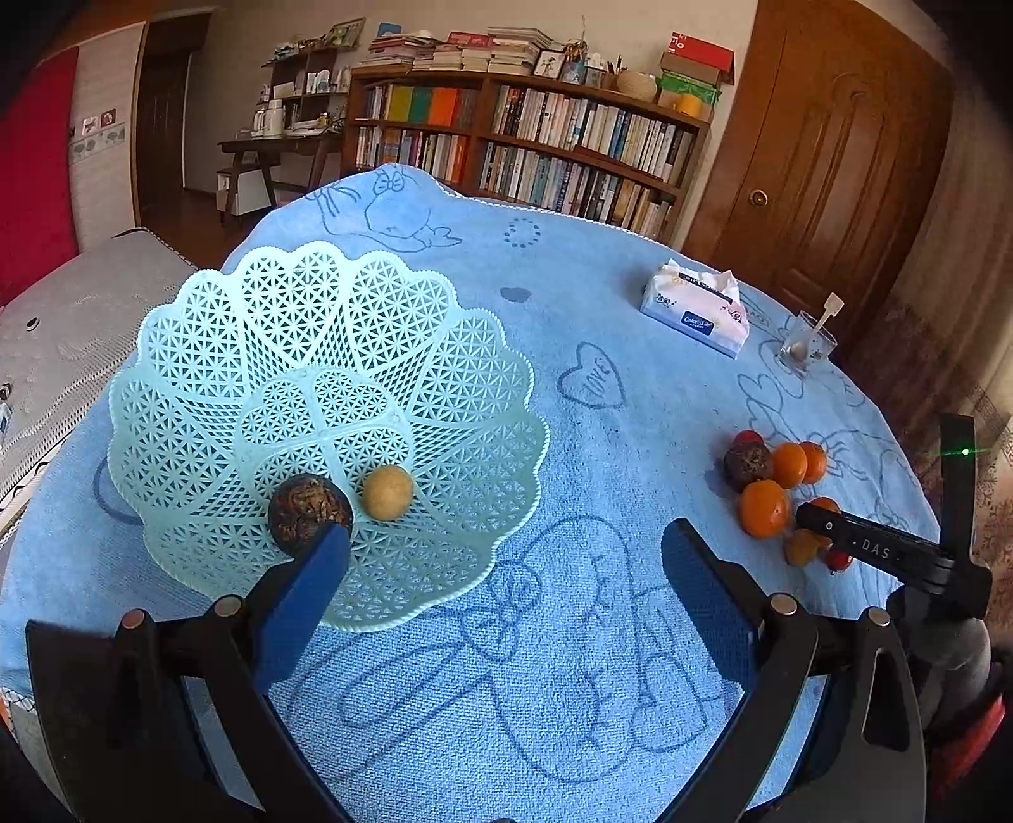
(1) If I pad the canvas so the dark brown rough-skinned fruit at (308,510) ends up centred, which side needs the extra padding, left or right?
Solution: left
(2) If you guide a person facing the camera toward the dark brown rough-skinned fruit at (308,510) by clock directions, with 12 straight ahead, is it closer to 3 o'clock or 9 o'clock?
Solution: 3 o'clock
